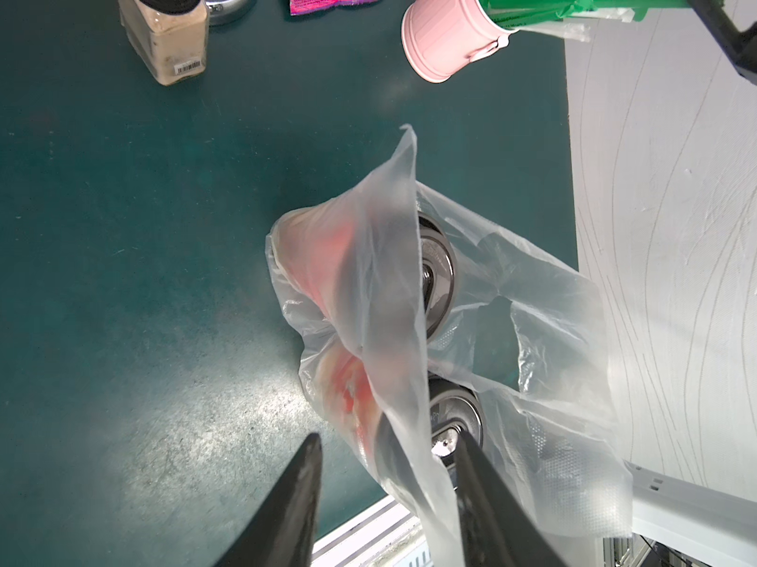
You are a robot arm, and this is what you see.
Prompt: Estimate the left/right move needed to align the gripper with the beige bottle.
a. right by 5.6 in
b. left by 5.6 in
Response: b

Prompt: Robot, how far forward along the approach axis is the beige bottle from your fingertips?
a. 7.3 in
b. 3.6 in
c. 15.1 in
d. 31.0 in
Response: a

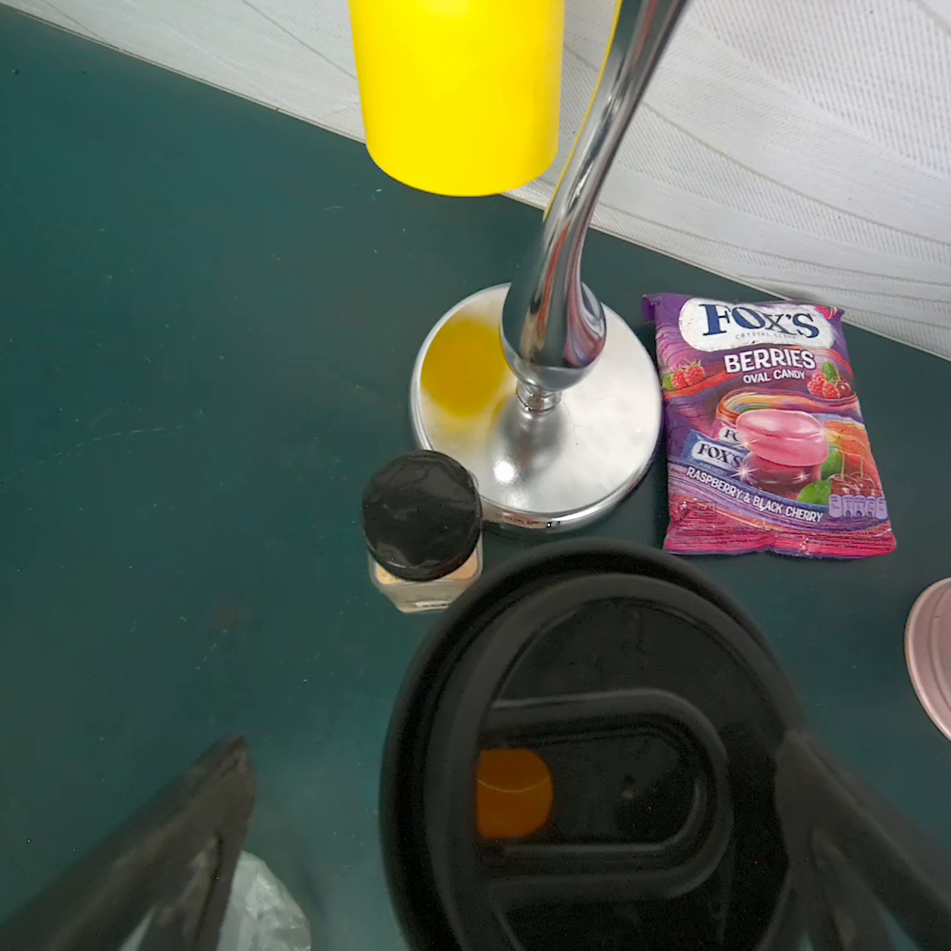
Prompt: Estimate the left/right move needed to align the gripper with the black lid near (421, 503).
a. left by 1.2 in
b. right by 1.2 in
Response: a

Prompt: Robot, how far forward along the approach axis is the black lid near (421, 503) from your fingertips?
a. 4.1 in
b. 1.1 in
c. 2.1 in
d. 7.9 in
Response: a

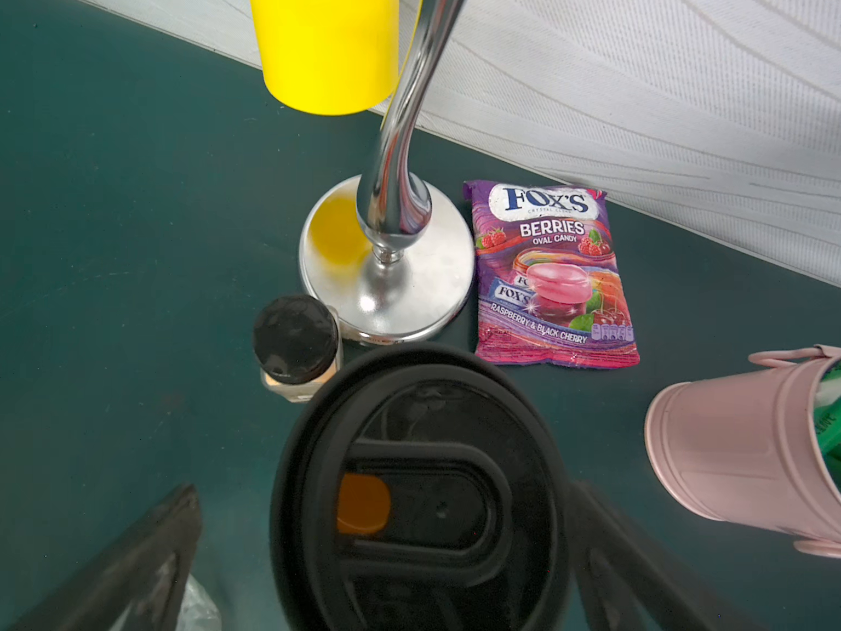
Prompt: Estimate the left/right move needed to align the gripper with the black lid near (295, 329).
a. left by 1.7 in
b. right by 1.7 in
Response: a

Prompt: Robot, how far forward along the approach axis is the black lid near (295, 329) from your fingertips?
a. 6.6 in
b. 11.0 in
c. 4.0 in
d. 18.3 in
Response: c

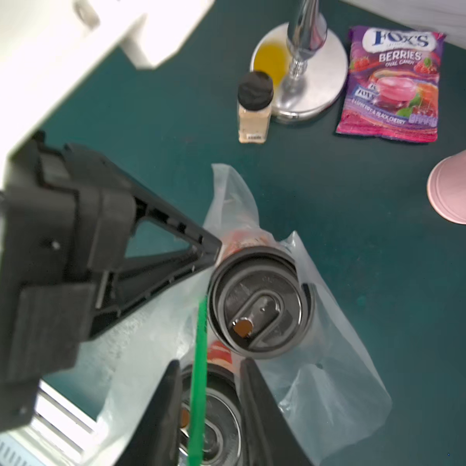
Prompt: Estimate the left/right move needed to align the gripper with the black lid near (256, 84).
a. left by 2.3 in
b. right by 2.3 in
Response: b

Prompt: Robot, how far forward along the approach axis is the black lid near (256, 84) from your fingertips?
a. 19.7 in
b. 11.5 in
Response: b

